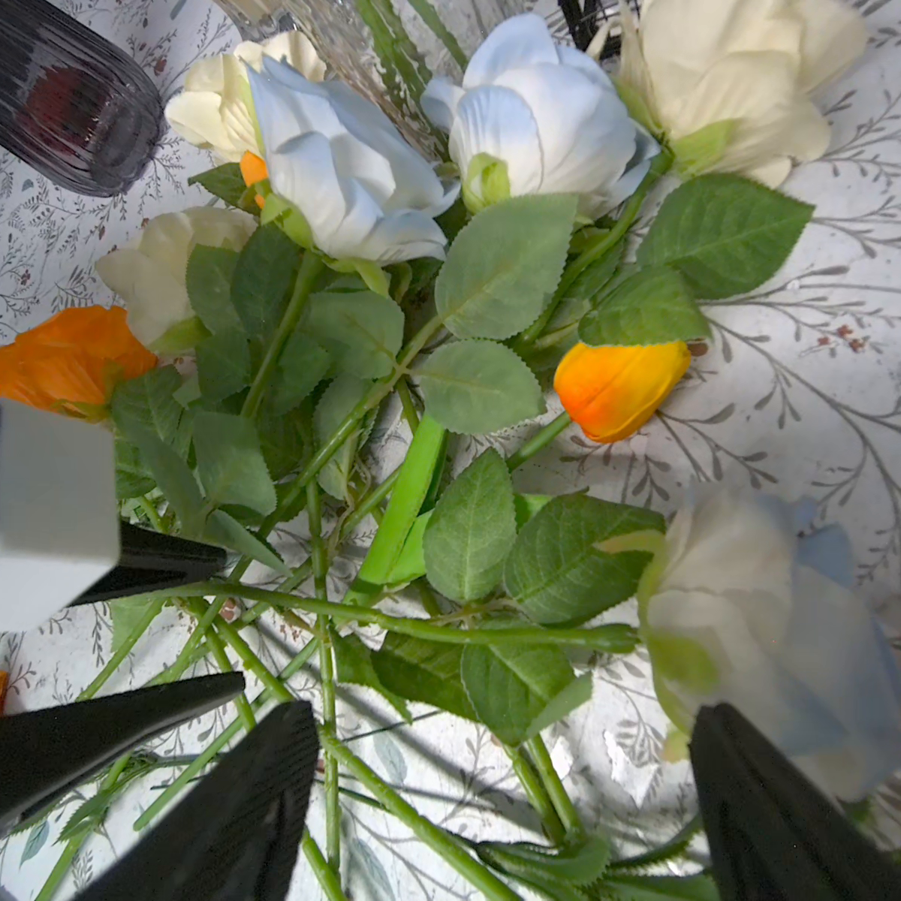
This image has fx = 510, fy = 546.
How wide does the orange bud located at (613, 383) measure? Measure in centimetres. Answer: Roughly 3.7cm.
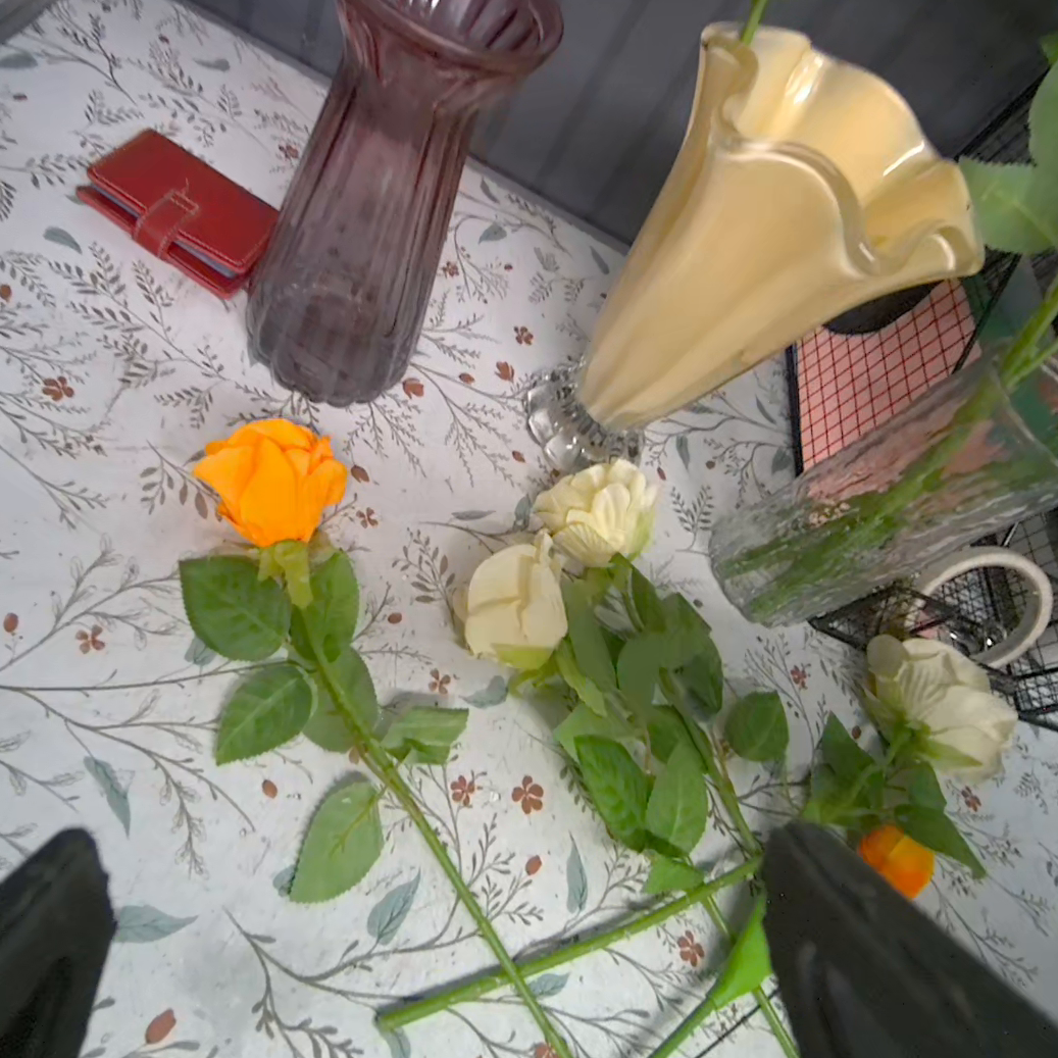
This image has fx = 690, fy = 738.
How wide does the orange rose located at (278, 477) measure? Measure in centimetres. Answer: Roughly 6.1cm.
